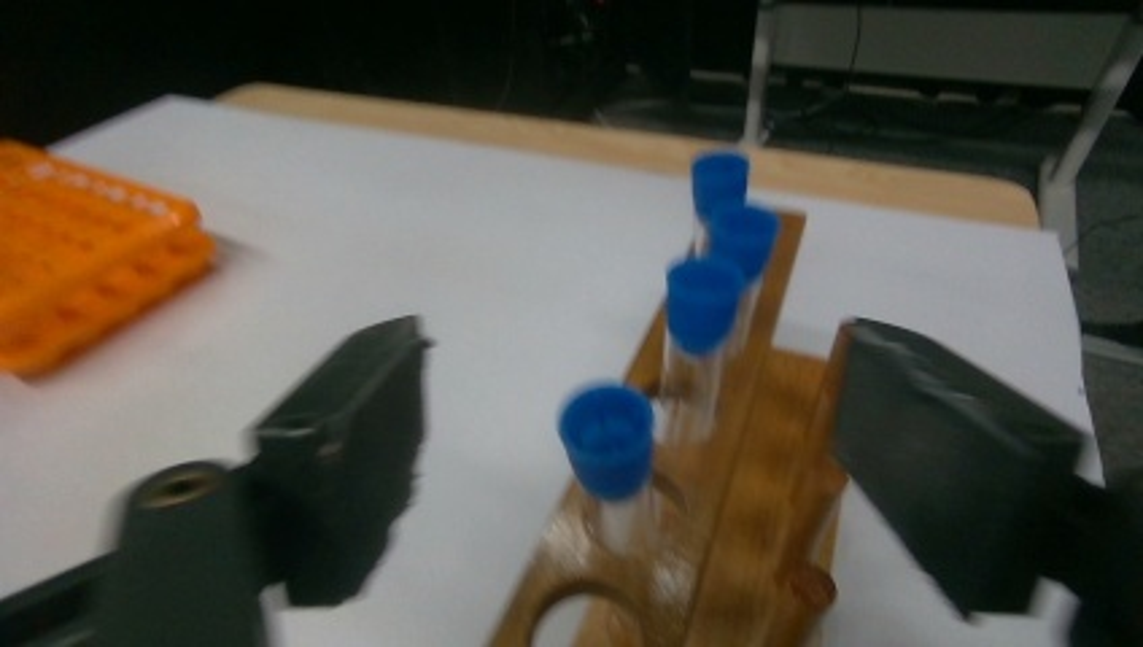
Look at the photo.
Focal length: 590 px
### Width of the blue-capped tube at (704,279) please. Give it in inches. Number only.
0.5

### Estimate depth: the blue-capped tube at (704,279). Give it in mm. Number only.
128

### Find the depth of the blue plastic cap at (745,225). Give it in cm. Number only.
14.3

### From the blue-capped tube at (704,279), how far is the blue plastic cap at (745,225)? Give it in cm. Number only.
2.5

